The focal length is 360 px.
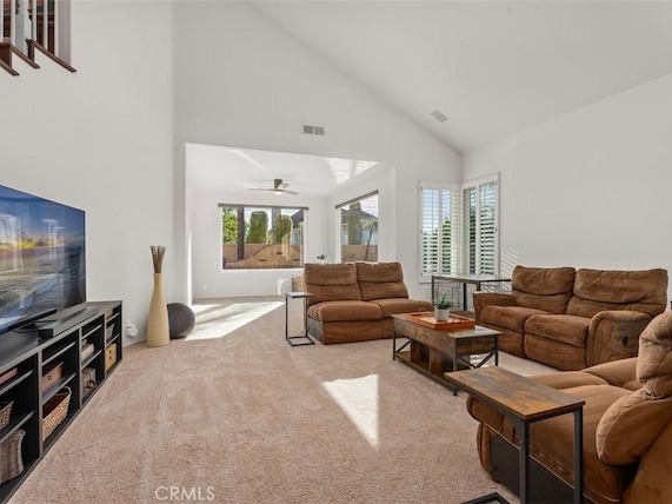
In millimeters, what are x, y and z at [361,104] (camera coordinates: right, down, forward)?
(414, -2394, 5815)

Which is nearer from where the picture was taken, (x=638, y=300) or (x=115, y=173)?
(x=638, y=300)

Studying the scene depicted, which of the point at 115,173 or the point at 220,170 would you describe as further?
the point at 220,170

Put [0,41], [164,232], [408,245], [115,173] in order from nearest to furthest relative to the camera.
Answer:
1. [0,41]
2. [115,173]
3. [164,232]
4. [408,245]

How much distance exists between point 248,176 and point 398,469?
5.98 metres

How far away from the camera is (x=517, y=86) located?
4.37 metres

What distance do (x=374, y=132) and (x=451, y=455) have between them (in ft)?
16.4

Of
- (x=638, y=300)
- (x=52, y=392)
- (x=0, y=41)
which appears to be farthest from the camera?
(x=638, y=300)

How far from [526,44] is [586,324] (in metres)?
2.87

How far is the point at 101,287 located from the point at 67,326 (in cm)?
161

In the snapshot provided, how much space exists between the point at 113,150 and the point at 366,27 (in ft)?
11.3

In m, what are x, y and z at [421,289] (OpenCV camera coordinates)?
(1.46, 0.63, 6.16)

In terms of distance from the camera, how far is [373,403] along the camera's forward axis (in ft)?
8.40

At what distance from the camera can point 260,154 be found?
216 inches

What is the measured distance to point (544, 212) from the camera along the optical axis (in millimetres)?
4765

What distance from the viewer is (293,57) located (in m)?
5.46

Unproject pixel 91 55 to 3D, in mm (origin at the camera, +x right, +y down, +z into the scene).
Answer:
(-2460, -1967, 3541)

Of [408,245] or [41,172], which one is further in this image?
[408,245]

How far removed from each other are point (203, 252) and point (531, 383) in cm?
773

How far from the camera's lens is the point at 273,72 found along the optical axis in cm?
534

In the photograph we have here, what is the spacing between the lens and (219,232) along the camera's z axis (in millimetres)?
8308

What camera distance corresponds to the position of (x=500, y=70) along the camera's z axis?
4.27m

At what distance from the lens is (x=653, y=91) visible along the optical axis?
359 centimetres
